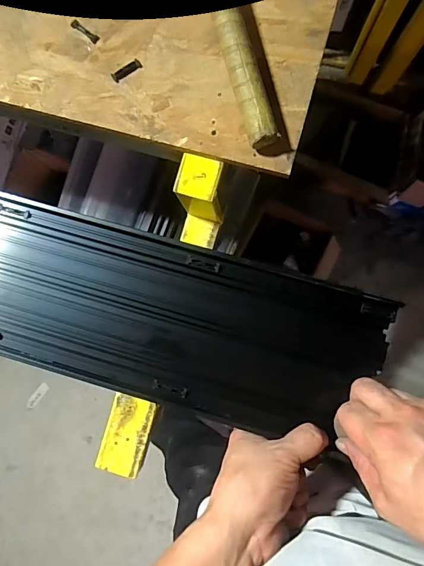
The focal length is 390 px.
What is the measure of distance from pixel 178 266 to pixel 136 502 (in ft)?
4.081

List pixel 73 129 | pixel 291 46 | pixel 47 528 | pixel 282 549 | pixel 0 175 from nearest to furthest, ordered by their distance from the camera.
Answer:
pixel 282 549
pixel 291 46
pixel 73 129
pixel 0 175
pixel 47 528

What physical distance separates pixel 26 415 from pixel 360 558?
4.221 feet

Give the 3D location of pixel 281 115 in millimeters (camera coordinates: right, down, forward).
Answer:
(71, -169, 395)

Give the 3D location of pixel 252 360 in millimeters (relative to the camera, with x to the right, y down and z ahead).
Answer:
(39, 75, 378)

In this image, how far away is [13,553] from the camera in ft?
4.281

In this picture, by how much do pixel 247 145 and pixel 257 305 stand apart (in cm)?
16.0

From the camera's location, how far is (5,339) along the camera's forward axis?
381 mm

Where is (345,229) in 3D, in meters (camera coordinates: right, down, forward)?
(0.457, -0.181, 1.333)

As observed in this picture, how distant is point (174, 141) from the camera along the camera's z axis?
0.398 metres

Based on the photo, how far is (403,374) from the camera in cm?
127.3

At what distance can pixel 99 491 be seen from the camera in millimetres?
1306

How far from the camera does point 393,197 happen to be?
1160mm

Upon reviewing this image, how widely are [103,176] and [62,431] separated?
90.5 centimetres

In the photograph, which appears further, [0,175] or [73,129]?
[0,175]

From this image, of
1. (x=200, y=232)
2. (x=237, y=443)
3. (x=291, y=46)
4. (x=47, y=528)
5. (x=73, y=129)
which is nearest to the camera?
(x=237, y=443)

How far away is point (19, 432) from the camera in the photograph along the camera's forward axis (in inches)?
51.33

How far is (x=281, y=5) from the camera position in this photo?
0.401 metres

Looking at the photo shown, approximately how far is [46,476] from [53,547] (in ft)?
0.791

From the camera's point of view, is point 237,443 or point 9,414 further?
point 9,414

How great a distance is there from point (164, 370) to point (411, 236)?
1181 mm

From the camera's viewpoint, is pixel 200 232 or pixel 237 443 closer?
pixel 237 443

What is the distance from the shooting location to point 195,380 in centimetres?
37.0
